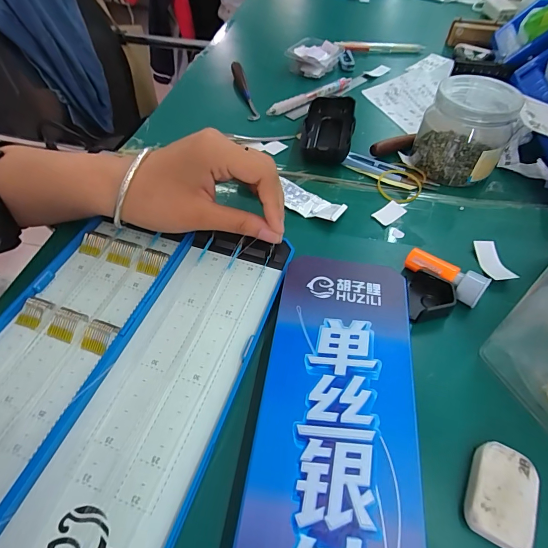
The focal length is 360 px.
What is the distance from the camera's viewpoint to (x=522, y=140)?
1.280ft

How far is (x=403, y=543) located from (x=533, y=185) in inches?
14.23

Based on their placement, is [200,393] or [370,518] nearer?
[370,518]

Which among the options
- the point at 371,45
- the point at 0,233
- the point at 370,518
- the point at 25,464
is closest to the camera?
the point at 370,518

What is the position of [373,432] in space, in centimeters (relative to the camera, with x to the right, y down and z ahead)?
(5.4, 8.5, 19.2)

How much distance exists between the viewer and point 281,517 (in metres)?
0.169

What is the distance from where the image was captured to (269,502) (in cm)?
17.2

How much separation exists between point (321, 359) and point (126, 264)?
0.571ft

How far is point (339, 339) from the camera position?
0.745ft

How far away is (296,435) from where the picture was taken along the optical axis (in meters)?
0.192

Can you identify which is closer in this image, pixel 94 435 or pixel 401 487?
pixel 401 487

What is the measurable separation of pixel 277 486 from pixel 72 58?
0.918m

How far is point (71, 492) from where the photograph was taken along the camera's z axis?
0.628 feet

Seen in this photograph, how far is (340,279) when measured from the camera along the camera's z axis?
10.13 inches

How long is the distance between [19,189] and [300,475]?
0.288m

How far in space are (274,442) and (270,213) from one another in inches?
6.03

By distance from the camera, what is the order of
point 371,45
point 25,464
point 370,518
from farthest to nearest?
point 371,45, point 25,464, point 370,518

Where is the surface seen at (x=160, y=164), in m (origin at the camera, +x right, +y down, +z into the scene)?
(-0.080, -0.078, 0.252)

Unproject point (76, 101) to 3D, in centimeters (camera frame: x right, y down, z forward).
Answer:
(-43.4, -37.8, 77.8)

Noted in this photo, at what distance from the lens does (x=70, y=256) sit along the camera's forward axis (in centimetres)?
29.1

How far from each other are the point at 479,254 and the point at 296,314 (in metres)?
0.178

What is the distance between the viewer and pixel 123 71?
0.988 metres
